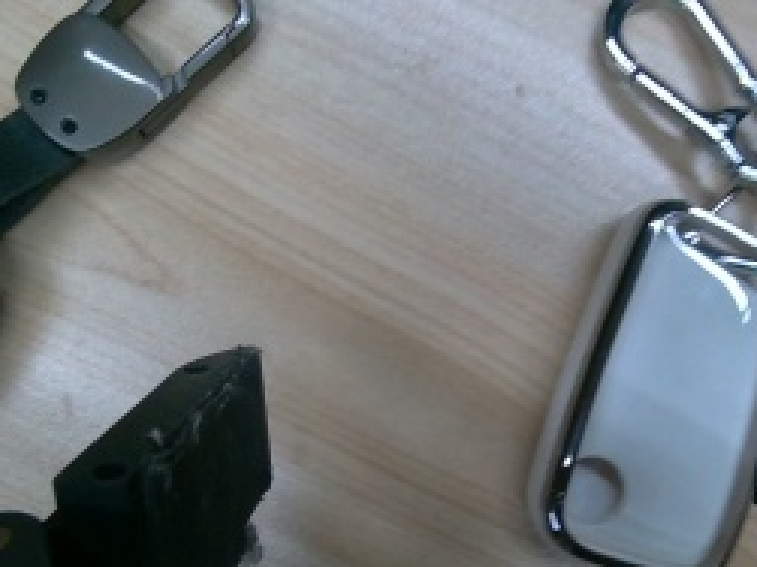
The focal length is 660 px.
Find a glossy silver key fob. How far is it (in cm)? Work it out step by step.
Location: (652, 429)
Edge pixels: (615, 564), (721, 221)
Span in pixels = √((721 − 615)² + (564 − 221)²) = 359 px
Physical span ≈ 6.5 cm
Distance from the camera = focal length × physical span ÷ span in pixels = 660 × 6.5 ÷ 359 = 11.9 cm
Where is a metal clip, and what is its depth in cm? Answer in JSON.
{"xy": [101, 98], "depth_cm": 11.1}
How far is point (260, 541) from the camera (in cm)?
12.6
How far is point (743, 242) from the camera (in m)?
0.120
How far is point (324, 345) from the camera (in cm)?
12.5
